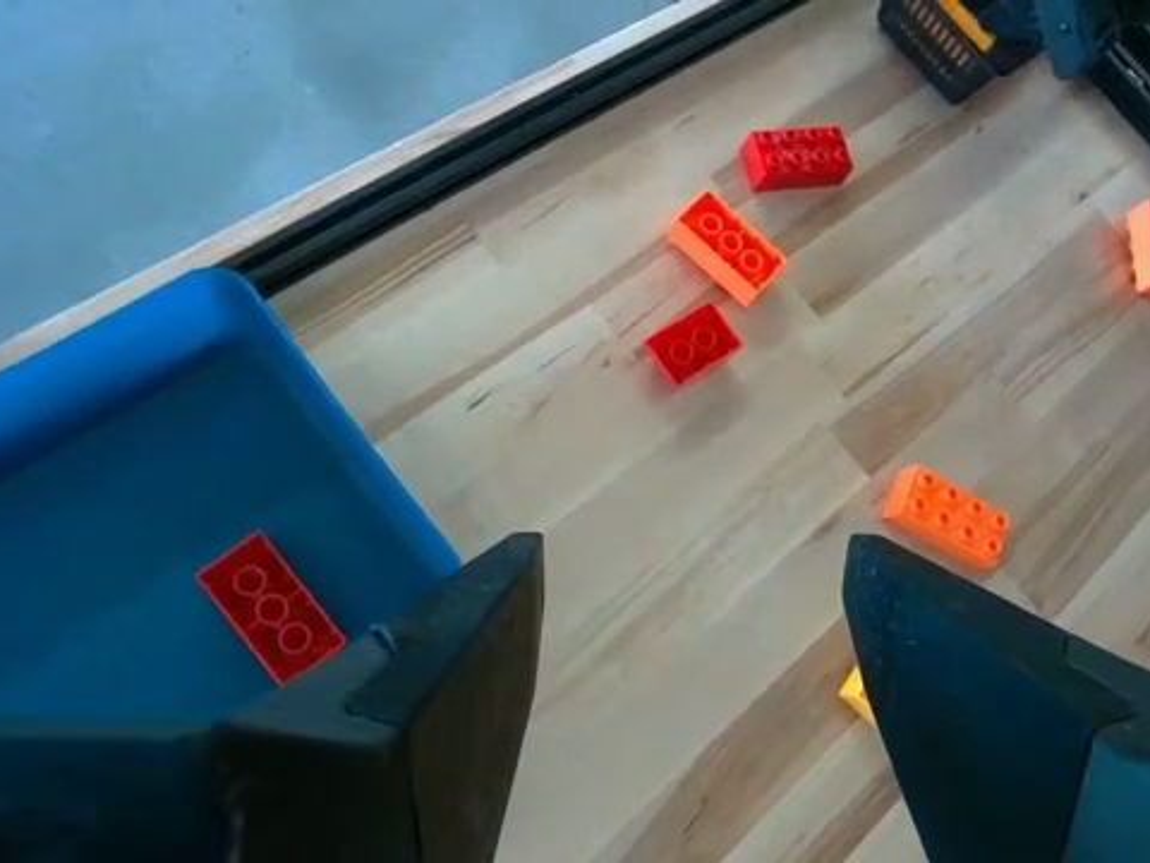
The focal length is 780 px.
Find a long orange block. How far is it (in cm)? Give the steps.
Pixel: (933, 511)
Endpoints: (892, 486), (1003, 548)
Size in pixels = √((1003 - 892)² + (548 - 486)²) = 127 px
Physical size ≈ 7.1 cm
Distance = focal length · physical size / size in pixels = 780 · 7.1 / 127 = 43.6 cm
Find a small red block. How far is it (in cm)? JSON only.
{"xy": [279, 619], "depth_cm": 33.6}
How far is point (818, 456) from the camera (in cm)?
44.7
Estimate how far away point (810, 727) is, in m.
0.402
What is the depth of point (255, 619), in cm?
33.7
